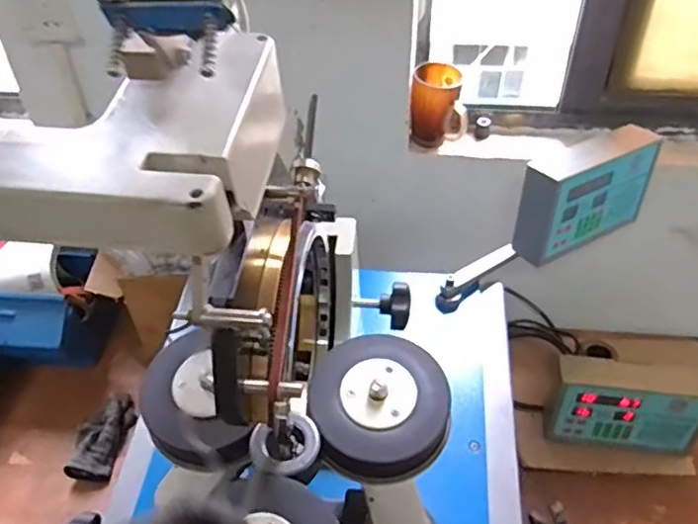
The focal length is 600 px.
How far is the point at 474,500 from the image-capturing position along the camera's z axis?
0.712 metres

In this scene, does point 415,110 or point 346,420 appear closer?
point 346,420

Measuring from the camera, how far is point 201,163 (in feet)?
0.858

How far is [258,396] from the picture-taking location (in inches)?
20.29

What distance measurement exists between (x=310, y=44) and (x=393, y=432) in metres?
0.636

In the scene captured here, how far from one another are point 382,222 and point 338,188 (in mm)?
98

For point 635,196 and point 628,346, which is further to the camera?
point 628,346

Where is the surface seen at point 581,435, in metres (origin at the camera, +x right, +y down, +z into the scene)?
(0.378, 0.282, 0.971)

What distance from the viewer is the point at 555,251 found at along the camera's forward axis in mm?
874

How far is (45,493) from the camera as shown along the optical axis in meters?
0.938

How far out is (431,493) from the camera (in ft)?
2.352

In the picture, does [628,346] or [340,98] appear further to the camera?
[628,346]

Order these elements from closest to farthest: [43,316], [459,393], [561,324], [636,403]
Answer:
[459,393], [636,403], [43,316], [561,324]

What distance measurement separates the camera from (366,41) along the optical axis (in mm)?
918

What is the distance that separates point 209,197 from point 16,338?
2.984 feet

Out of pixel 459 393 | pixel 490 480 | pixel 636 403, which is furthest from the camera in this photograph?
pixel 636 403

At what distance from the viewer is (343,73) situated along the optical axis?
951 millimetres

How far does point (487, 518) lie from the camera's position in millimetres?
697

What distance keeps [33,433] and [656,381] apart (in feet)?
3.363

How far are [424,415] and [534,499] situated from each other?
489 mm

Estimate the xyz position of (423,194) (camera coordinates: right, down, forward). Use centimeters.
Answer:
(12.7, -11.5, 101.5)

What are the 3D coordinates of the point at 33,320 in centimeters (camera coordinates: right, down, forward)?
(-53.0, 9.9, 100.4)

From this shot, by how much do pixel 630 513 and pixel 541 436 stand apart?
169 mm
